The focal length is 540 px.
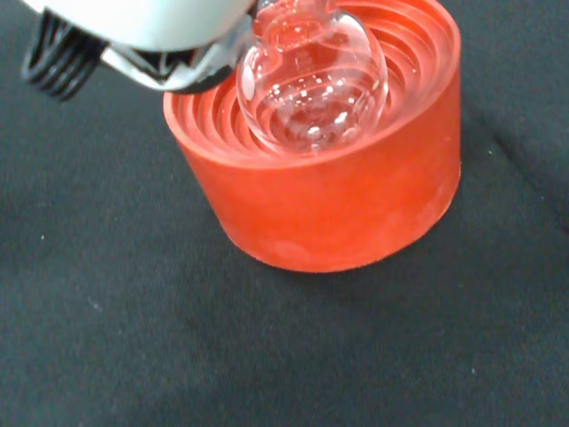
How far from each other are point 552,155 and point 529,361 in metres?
0.078

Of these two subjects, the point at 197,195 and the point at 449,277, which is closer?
the point at 449,277

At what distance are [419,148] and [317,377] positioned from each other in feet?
0.239

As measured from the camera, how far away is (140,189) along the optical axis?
22.6cm

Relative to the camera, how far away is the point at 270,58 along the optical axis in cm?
17.0

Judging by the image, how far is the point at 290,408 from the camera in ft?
0.512

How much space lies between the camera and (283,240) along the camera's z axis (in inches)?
6.74

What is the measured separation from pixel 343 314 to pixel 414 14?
101 millimetres

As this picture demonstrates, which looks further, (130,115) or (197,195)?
(130,115)

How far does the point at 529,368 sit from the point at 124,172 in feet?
0.561

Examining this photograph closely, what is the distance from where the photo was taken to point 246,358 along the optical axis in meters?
0.169

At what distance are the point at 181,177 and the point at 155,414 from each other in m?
0.097

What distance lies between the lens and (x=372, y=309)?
17.0 cm

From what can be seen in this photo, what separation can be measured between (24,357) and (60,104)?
0.456ft

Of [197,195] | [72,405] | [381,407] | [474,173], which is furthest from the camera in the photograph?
[197,195]

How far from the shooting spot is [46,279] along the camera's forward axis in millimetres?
206

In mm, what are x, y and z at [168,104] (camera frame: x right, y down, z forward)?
(-38, -35, 174)

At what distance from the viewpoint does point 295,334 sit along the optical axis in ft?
0.558

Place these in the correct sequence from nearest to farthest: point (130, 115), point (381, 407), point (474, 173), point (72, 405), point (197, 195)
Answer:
point (381, 407), point (72, 405), point (474, 173), point (197, 195), point (130, 115)

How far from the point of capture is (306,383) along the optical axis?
0.160 m

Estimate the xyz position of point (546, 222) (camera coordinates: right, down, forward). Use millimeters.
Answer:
(83, 3, 175)

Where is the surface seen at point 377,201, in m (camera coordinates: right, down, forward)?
(0.027, -0.004, 0.159)

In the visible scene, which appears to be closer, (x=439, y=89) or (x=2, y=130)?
(x=439, y=89)
